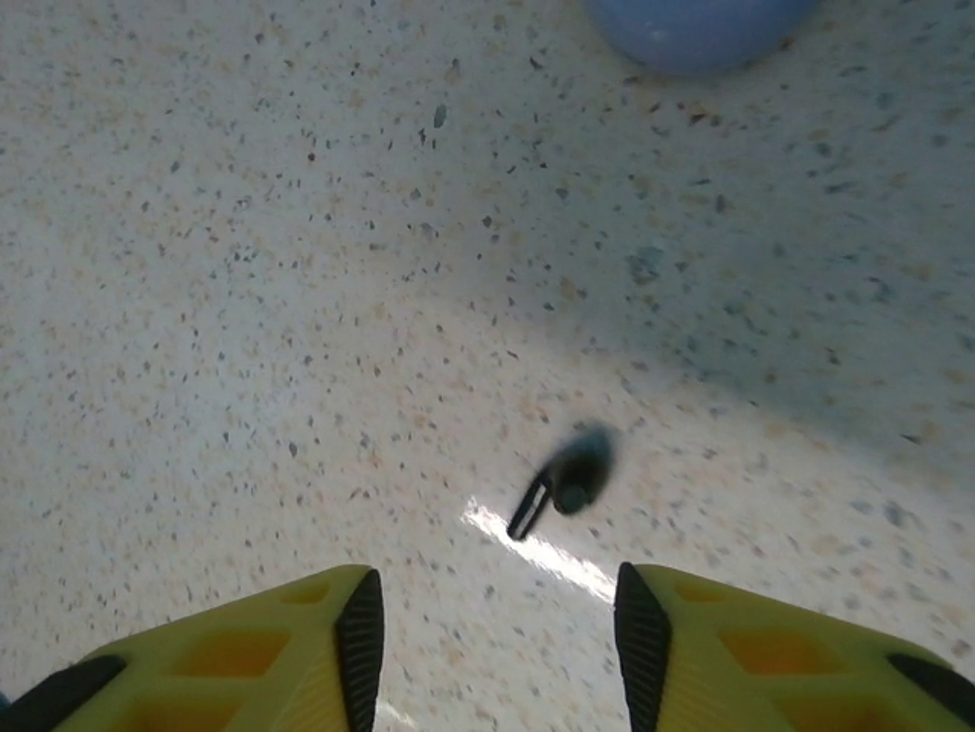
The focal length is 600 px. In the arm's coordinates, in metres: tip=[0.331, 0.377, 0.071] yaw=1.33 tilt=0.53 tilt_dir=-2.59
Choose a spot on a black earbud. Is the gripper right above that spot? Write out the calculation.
Black earbud: at (565, 479)
Going straight down, the gripper lands at: (574, 509)
Gap right in the image ~ -0.002 m
Gap up in the image ~ 0.006 m
Image right, in the arm's axes = (cos(yaw), sin(yaw)) = (cos(1.33), sin(1.33)) = (0.238, 0.971)
Image up, in the arm's axes = (-sin(yaw), cos(yaw)) = (-0.971, 0.238)
Move = gap right * image right + gap up * image up = -0.002 * (0.238, 0.971) + 0.006 * (-0.971, 0.238) = (-0.006, -0.001) m
New position = tip + move = (0.331, 0.377) + (-0.006, -0.001) = (0.325, 0.376) m
Distance to move = sqrt((-0.006)**2 + (-0.001)**2) = 0.006 m
Lined up (within 0.02 m)? 0.006 < 0.02, so yes
